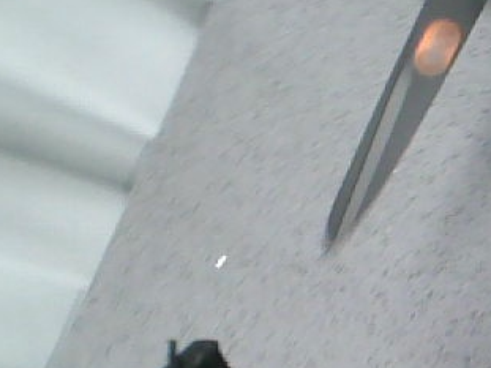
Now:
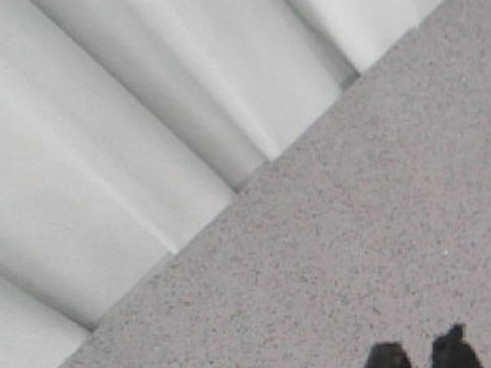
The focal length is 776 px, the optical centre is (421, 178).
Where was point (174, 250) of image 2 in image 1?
[85, 283]
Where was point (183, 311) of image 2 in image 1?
[124, 355]
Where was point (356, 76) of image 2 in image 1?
[207, 5]
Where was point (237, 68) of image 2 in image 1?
[55, 53]
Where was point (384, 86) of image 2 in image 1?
[246, 5]
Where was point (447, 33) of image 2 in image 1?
out of view
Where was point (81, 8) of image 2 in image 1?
out of view
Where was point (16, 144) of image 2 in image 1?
out of view
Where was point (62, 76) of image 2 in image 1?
out of view
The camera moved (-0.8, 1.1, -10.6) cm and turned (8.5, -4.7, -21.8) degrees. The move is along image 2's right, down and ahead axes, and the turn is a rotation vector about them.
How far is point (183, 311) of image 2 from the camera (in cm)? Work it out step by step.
Match in image 1: (124, 355)
Lens distortion: small
Corrected for the turn = (124, 355) rotated by (-8.5, 4.7, 21.8) degrees = (119, 357)
Parallax in x = 119 - 183 = -64 px
Pixels from centre = 119 - 421 = -302 px
Depth = (focal length × move right - pixels from centre × move ahead) / parallax = (776 × (-0.8) - (-302) × (-10.6)) / (-64) = (-620.8 - 3201.2) / (-64) = -3822 / (-64) = 59.7 cm
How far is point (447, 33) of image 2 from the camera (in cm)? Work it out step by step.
Match in image 1: out of view, so can't triangulate
Depth by eye ≈ 69.9 cm
